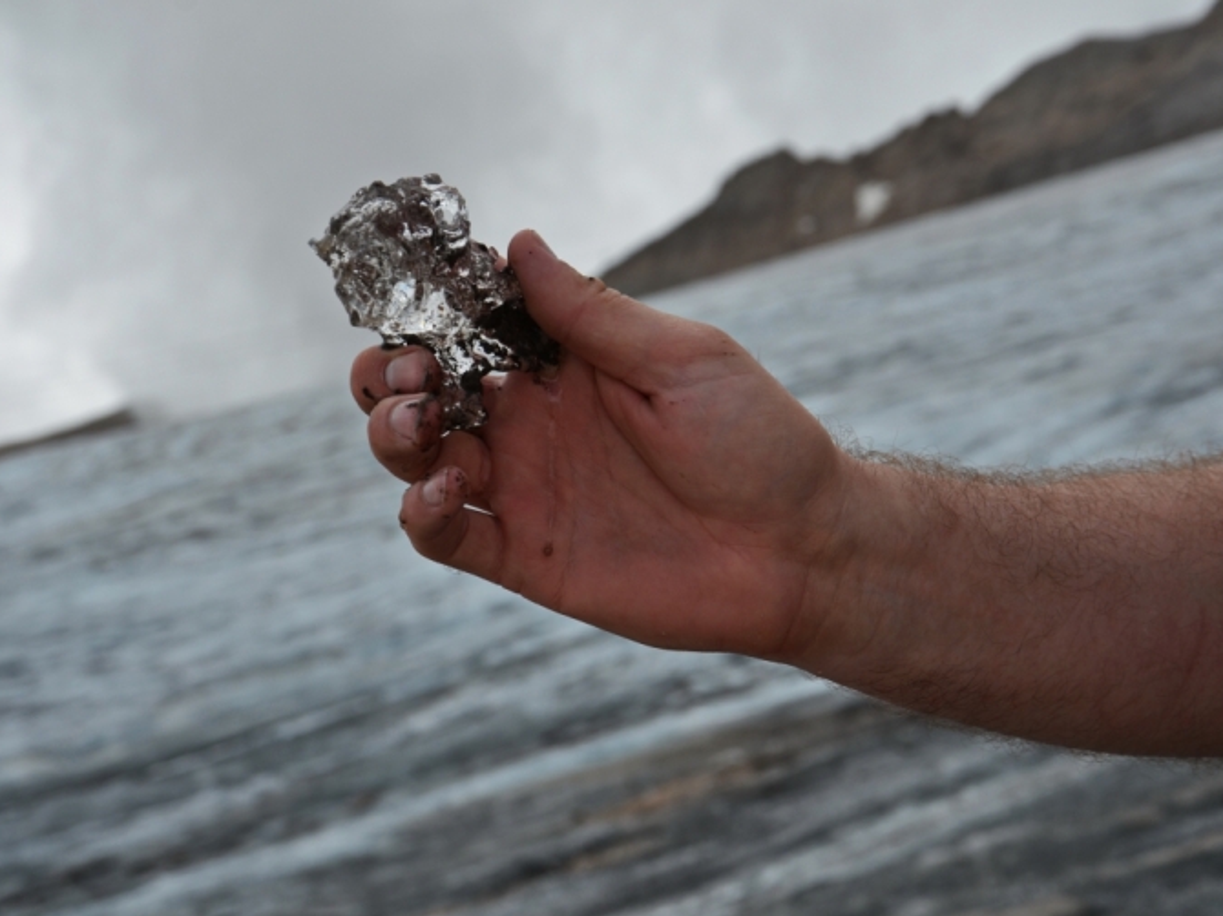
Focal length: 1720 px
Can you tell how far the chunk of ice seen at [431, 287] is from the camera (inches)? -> Roughly 19.1in from the viewpoint.
